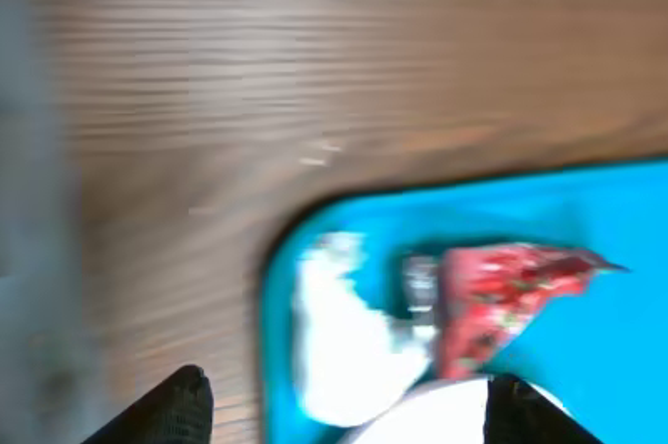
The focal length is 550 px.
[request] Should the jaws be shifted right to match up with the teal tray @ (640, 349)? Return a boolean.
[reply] True
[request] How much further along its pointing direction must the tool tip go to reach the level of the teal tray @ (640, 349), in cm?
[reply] Around 21.2cm.
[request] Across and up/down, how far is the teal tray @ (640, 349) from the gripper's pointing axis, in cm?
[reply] Right by 19.5cm / down by 17.7cm.
